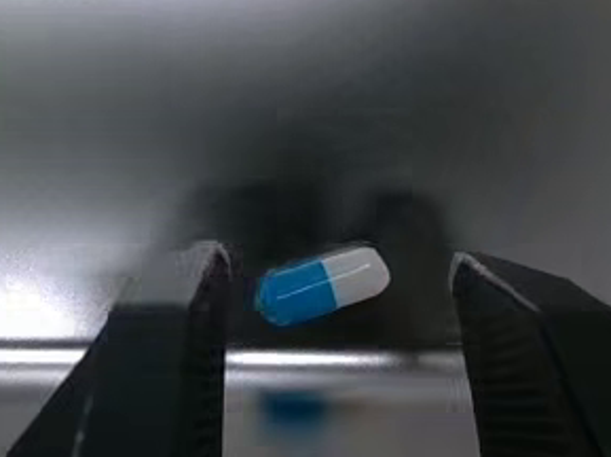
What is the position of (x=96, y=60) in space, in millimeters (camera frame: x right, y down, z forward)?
(-31, -25, 121)

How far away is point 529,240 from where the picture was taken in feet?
0.42

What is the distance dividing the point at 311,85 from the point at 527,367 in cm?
6.2

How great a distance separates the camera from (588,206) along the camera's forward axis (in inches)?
5.09

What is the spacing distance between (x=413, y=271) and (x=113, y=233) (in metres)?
0.05

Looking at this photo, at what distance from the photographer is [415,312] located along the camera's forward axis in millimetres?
128

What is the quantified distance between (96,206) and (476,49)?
2.44 inches

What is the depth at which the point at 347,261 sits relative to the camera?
0.393 feet

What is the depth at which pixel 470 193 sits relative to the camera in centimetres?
12.7

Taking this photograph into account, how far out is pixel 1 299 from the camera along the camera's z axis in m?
0.12

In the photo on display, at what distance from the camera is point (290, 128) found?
0.407ft

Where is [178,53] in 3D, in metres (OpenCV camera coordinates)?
(-0.019, -0.026, 0.122)

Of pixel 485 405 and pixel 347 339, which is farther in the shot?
pixel 347 339

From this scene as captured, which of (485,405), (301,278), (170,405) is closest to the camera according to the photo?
(170,405)

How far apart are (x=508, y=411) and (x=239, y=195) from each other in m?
0.06

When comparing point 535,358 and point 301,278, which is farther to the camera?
point 301,278

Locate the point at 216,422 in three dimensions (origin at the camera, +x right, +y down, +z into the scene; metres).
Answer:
(-0.011, 0.024, 0.101)

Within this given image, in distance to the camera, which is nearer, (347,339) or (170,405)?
(170,405)

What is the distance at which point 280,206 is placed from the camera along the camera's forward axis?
4.92 inches

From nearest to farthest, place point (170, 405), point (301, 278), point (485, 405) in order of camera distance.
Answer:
1. point (170, 405)
2. point (485, 405)
3. point (301, 278)

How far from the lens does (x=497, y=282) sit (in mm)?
85

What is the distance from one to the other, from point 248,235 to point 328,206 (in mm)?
13

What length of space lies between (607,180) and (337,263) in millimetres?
45
